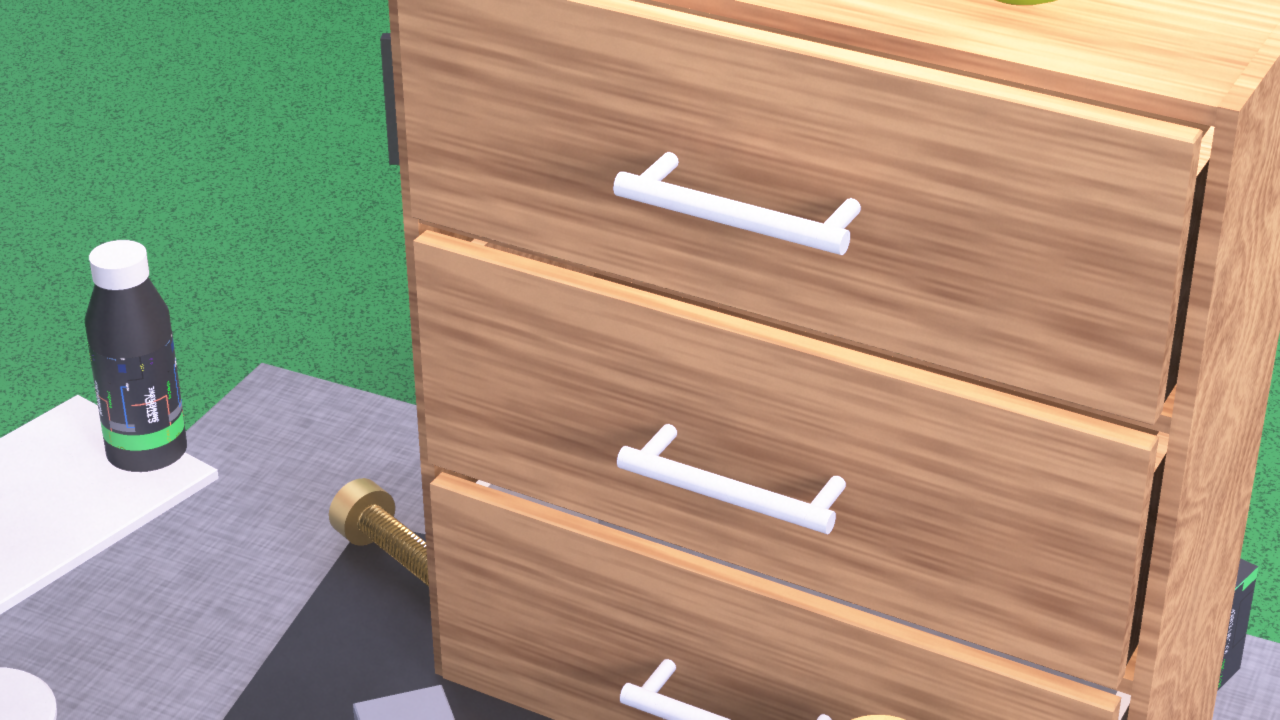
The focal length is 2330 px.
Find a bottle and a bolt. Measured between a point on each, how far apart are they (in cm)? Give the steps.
Bottle: at (133, 361), depth: about 126.1 cm
Bolt: at (377, 524), depth: about 142.0 cm
Offset in the image plane: about 15.1 cm
Depth offset = 142.0 - 126.1 = 15.9 cm
Straight-line distance = sqrt(offset in the image plane^2 + depth offset^2) = sqrt(15.1^2 + 15.9^2) = 21.9 cm
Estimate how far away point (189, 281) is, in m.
2.986
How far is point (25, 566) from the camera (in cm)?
123.1
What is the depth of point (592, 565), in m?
1.219
